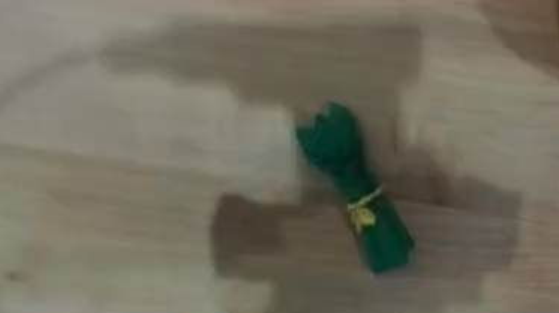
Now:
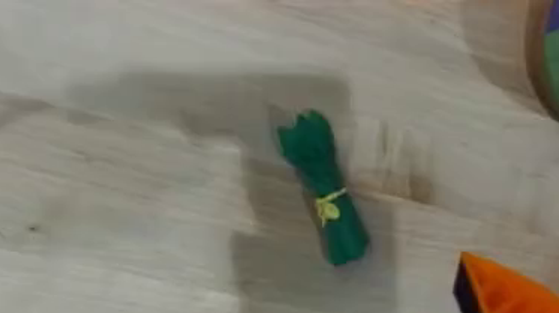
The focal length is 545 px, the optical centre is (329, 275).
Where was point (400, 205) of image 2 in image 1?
[422, 211]
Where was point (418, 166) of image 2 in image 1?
[436, 166]
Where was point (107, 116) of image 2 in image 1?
[79, 144]
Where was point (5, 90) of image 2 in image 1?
out of view
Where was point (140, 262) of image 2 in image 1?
[132, 300]
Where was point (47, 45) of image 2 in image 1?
[6, 73]
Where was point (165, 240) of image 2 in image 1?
[157, 273]
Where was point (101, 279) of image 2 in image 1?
out of view
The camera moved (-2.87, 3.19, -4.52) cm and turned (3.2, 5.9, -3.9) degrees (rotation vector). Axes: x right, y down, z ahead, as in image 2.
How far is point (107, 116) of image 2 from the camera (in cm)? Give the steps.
In image 1: (79, 144)
Lens distortion: small
Corrected for the turn = (79, 144) rotated by (-3.2, -5.9, 3.9) degrees = (20, 150)
Parallax in x = 20 − 107 = -87 px
Pixels from centre = 20 − 329 = -309 px
Depth = (focal length × move right − pixels from centre × move ahead) ÷ parallax = (545 × (-2.87) − (-309) × (-4.52)) ÷ (-87) = (-1564.15 − 1396.68) ÷ (-87) = -2960.83 ÷ (-87) = 34.0 cm
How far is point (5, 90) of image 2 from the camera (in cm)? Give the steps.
In image 1: out of view, so can't triangulate
Depth by eye ≈ 33.0 cm
